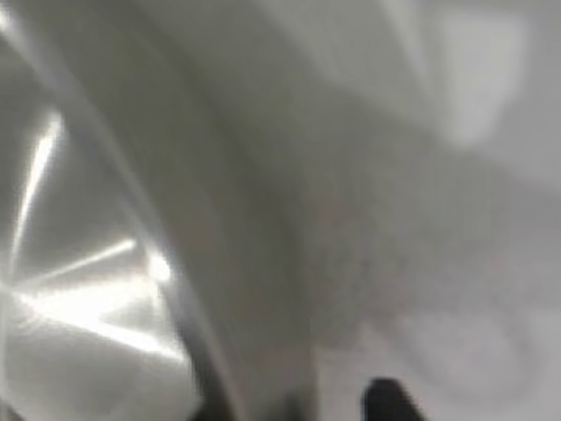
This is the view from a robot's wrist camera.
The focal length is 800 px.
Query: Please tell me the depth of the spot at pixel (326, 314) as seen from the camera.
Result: 21.1 centimeters
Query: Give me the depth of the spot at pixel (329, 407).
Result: 21.7 centimeters
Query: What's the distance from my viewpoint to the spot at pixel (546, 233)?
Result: 18.4 centimeters
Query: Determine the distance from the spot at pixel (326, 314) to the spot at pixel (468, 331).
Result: 3.8 centimeters
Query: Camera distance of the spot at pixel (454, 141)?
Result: 18.8 centimeters
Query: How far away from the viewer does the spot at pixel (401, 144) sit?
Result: 19.4 centimeters
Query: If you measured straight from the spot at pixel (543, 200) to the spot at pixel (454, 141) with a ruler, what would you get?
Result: 2.5 centimeters
